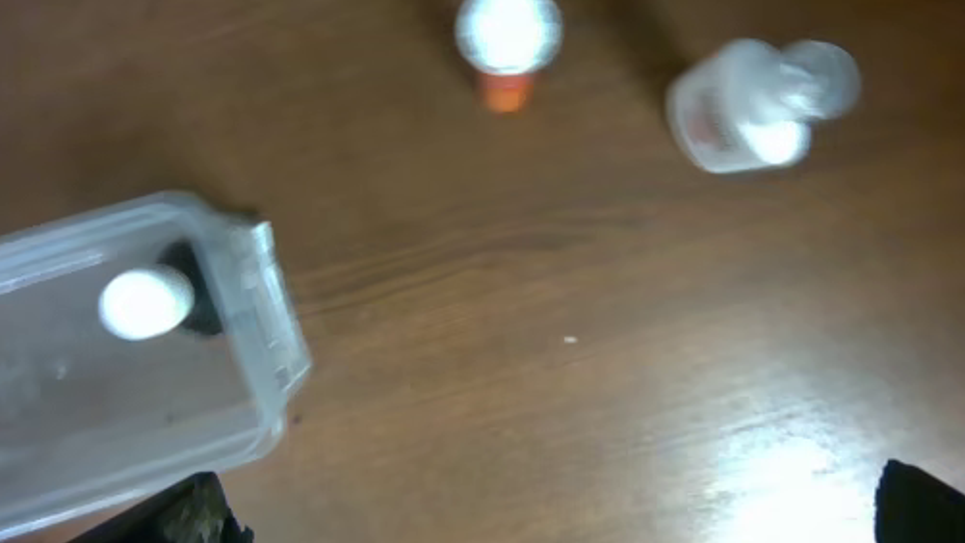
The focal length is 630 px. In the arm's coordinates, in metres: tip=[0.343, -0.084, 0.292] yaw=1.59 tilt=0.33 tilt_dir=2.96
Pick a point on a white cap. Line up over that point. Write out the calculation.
White cap: pixel (145, 301)
Going straight down, the gripper lands at: (498, 283)
Gap right in the picture ≈ -0.156 m
Gap up in the picture ≈ 0.006 m (measured in the arm's xy plane; from this camera angle, the point appears below the landing spot)
Picture right, in the arm's axes = (cos(yaw), sin(yaw)) = (cos(1.59), sin(1.59)) = (-0.019, 1.000)
Picture up, in the arm's axes = (-sin(yaw), cos(yaw)) = (-1.000, -0.019)
Move = gap right * picture right + gap up * picture up = -0.156 * (-0.019, 1.000) + 0.006 * (-1.000, -0.019) = (-0.003, -0.156) m
New position = tip + move = (0.343, -0.084) + (-0.003, -0.156) = (0.340, -0.240) m
Length of the move = sqrt((-0.003)^2 + (-0.156)^2) = 0.156 m
Lined up before moving (within 0.02 m)? 0.156 >= 0.02, so no
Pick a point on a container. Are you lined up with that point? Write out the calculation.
Container: pixel (74, 414)
Going straight down, the gripper lands at: (498, 283)
Gap right in the picture ≈ -0.268 m
Gap up in the picture ≈ -0.083 m
Picture right, in the arm's axes = (cos(yaw), sin(yaw)) = (cos(1.59), sin(1.59)) = (-0.019, 1.000)
Picture up, in the arm's axes = (-sin(yaw), cos(yaw)) = (-1.000, -0.019)
Move = gap right * picture right + gap up * picture up = -0.268 * (-0.019, 1.000) + (-0.083) * (-1.000, -0.019) = (0.088, -0.266) m
New position = tip + move = (0.343, -0.084) + (0.088, -0.266) = (0.431, -0.350) m
Length of the move = sqrt(0.088^2 + (-0.266)^2) = 0.280 m
Lined up (within 0.02 m)? 0.280 >= 0.02, so no
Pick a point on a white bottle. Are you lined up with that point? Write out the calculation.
White bottle: pixel (746, 101)
Going straight down, the gripper lands at: (498, 283)
Gap right in the picture ≈ 0.113 m
Gap up in the picture ≈ 0.097 m
Picture right, in the arm's axes = (cos(yaw), sin(yaw)) = (cos(1.59), sin(1.59)) = (-0.019, 1.000)
Picture up, in the arm's axes = (-sin(yaw), cos(yaw)) = (-1.000, -0.019)
Move = gap right * picture right + gap up * picture up = 0.113 * (-0.019, 1.000) + 0.097 * (-1.000, -0.019) = (-0.099, 0.111) m
New position = tip + move = (0.343, -0.084) + (-0.099, 0.111) = (0.244, 0.027) m
Length of the move = sqrt((-0.099)^2 + 0.111^2) = 0.149 m
Lined up (within 0.02 m)? 0.149 >= 0.02, so no
